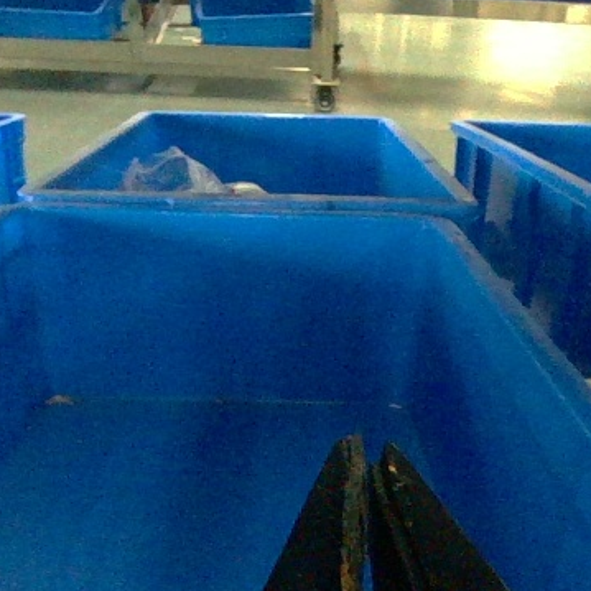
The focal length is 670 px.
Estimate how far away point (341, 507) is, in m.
0.08
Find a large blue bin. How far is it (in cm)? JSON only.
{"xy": [285, 147], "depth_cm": 90.7}
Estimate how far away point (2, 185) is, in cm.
84.8
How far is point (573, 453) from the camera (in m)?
0.24
